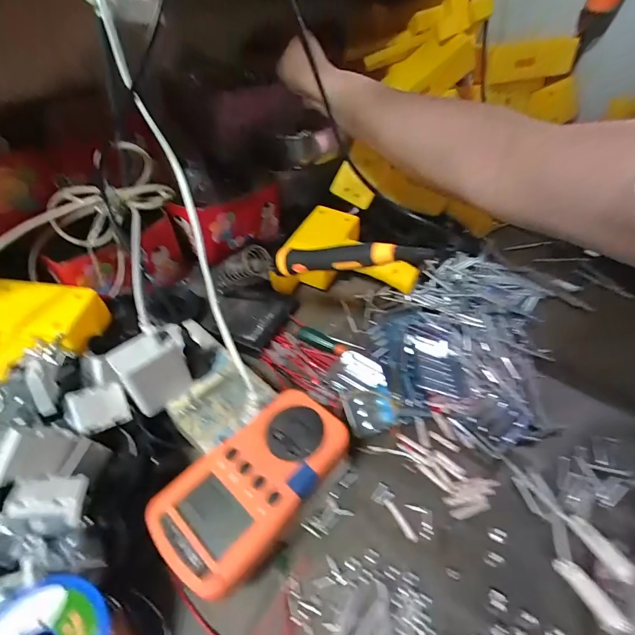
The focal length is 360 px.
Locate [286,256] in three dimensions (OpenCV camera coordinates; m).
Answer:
(-0.027, -0.053, 0.312)

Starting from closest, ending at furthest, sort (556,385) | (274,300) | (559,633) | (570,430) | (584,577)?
(584,577), (559,633), (570,430), (556,385), (274,300)

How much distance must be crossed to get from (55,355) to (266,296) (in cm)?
21.5

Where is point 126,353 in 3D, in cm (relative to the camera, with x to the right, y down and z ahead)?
(-14.6, 2.8, 27.7)

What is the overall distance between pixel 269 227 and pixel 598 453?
44.0 centimetres

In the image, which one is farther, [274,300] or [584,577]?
[274,300]

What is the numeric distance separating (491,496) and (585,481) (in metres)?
0.077

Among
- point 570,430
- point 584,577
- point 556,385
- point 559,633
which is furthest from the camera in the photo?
point 556,385

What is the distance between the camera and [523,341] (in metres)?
0.389

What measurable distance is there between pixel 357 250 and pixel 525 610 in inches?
10.36

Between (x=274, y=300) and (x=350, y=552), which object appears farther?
(x=274, y=300)

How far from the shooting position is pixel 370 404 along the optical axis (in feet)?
1.076

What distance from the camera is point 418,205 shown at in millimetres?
511

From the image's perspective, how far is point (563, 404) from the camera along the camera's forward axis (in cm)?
33.6

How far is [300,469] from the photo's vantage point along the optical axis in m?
0.235

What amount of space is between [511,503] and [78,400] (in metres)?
0.334

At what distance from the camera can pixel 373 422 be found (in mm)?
318

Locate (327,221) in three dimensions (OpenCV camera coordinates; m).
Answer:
(0.013, -0.122, 0.460)

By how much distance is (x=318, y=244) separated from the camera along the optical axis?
453 millimetres

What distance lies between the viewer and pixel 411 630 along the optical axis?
225mm

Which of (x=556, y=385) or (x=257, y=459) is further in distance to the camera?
(x=556, y=385)

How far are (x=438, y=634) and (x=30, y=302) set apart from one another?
16.67 inches

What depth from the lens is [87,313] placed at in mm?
353
